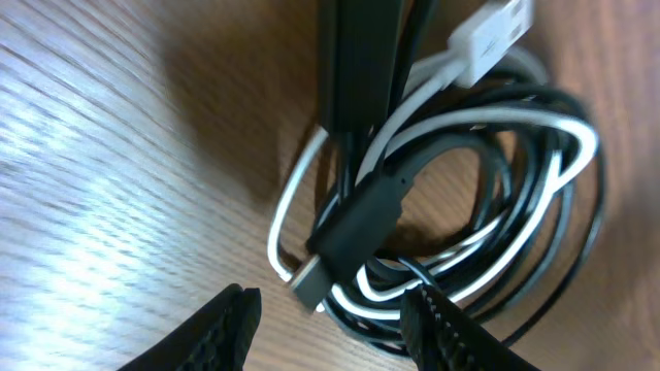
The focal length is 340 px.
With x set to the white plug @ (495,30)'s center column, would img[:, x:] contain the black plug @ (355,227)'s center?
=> No.
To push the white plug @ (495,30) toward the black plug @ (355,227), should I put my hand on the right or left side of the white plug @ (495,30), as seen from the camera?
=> Right.
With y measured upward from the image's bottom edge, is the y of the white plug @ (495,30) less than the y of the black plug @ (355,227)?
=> No.
